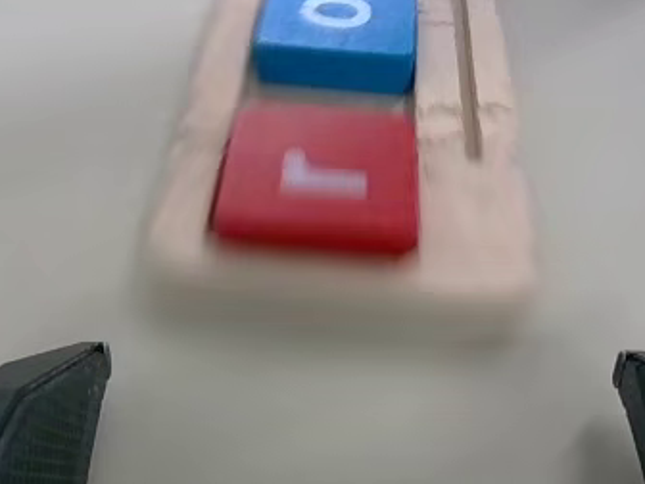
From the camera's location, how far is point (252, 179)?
0.11 m

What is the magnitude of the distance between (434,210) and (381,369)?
2.7cm

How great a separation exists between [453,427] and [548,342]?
21mm

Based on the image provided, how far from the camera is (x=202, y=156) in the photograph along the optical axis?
12.3cm

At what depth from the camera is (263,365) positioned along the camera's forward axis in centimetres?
10.6

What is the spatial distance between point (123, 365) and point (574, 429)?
0.06 metres

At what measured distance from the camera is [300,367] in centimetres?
10.6

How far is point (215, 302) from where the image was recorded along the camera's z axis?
0.367 feet

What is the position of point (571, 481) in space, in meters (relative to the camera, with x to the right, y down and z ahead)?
(0.033, 0.032, 0.098)

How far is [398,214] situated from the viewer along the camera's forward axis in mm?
109

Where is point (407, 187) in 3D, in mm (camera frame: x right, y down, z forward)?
(13, -8, 113)

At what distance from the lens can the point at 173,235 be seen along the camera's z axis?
11.1 cm

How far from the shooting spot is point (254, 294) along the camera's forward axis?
4.36 inches

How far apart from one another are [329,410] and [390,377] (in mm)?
10

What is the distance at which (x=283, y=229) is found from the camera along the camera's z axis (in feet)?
0.35

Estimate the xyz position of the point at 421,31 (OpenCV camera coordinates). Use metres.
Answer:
(0.020, -0.041, 0.155)

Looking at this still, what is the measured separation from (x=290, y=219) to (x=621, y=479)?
5.7cm

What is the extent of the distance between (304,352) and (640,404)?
4.5 cm
